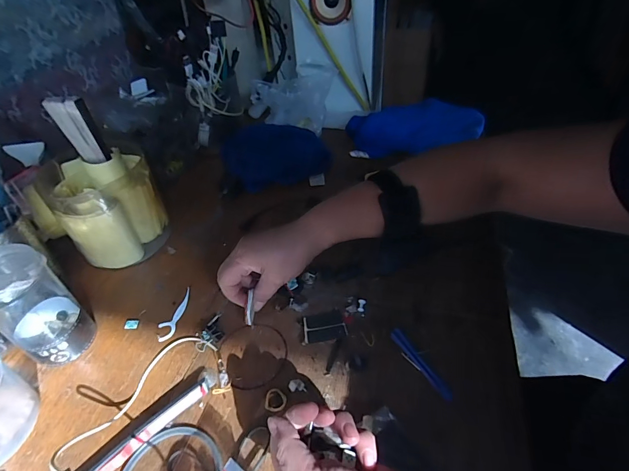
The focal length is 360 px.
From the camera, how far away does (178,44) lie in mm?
575

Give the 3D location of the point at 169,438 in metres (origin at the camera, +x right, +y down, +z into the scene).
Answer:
(-0.129, 0.181, 0.323)

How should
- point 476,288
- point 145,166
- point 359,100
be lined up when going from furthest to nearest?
point 359,100
point 145,166
point 476,288

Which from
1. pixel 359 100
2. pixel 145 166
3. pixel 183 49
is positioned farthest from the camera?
pixel 359 100

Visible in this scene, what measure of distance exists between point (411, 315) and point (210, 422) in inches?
8.89

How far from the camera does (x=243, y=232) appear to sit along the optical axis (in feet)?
1.699

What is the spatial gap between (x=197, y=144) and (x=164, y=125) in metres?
0.093

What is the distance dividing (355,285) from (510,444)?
20.7cm

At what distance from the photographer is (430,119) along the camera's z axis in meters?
0.619

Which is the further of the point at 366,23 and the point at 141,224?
the point at 366,23

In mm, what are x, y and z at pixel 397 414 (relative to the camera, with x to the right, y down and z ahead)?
(73, 158, 319)

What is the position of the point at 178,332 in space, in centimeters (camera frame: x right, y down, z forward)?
(-15.2, 10.8, 40.5)

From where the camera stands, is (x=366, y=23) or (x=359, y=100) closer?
(x=366, y=23)

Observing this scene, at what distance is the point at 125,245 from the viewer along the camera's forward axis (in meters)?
0.466

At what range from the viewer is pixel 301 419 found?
260 millimetres

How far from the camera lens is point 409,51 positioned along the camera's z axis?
171.3 cm

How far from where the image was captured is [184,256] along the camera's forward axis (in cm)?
49.4

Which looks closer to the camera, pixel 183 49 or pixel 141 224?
pixel 141 224

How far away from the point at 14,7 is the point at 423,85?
1.694 m

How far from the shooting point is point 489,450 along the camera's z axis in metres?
0.299

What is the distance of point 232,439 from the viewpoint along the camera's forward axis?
319 mm

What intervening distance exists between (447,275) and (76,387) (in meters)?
0.416

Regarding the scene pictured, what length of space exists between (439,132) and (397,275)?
31.2 cm
